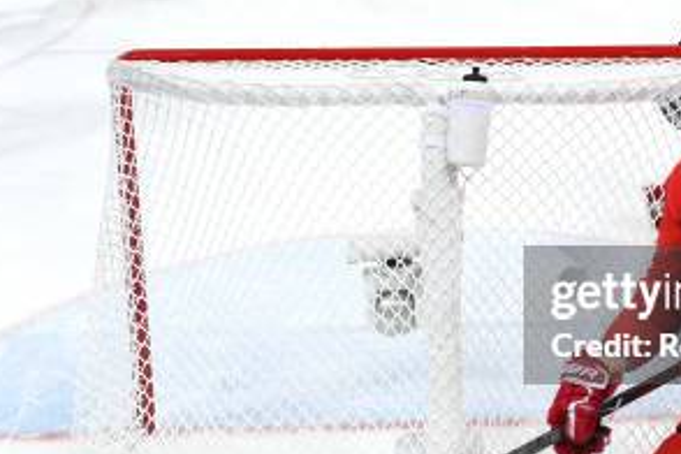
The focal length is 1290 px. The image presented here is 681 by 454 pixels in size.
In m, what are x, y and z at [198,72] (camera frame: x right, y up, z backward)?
(-0.31, 0.33, -2.79)

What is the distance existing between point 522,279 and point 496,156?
64 cm

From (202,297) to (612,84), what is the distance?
4.67 ft

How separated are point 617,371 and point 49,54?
478 centimetres

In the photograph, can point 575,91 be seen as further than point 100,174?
No

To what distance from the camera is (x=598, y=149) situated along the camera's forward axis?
2.72 metres

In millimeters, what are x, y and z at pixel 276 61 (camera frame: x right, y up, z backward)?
(-125, 325, -2521)

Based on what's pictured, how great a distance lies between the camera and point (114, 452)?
2.77m

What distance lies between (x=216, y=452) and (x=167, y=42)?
4.02m

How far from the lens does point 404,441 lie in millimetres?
2600

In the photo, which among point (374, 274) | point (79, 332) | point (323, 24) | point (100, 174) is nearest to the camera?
point (374, 274)

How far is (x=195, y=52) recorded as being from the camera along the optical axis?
2631 mm

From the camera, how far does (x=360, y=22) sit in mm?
6936

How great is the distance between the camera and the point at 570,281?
272cm

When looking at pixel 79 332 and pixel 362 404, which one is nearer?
pixel 362 404

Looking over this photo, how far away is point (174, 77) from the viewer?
8.00 ft

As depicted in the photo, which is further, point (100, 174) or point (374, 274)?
point (100, 174)

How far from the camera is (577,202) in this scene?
9.43 feet

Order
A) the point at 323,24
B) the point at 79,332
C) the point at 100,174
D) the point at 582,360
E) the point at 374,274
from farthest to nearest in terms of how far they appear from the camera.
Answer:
the point at 323,24, the point at 100,174, the point at 79,332, the point at 374,274, the point at 582,360

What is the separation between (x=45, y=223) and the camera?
4436 mm

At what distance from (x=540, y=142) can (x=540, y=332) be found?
0.47 m

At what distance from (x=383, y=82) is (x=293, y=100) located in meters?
0.17

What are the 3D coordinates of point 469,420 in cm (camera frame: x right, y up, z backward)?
(27, -41, -273)
